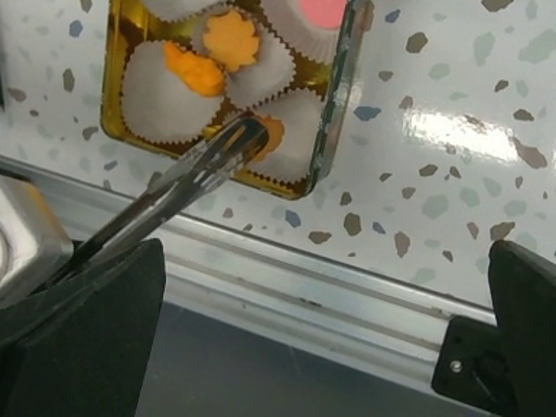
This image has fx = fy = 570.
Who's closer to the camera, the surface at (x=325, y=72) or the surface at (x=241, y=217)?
The surface at (x=325, y=72).
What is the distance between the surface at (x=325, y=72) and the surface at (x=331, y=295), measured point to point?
18.5 cm.
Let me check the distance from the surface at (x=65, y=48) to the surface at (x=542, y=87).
38.1 cm.
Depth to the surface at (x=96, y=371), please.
11.1 cm.
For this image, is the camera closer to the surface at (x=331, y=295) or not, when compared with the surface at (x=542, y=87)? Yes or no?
No.
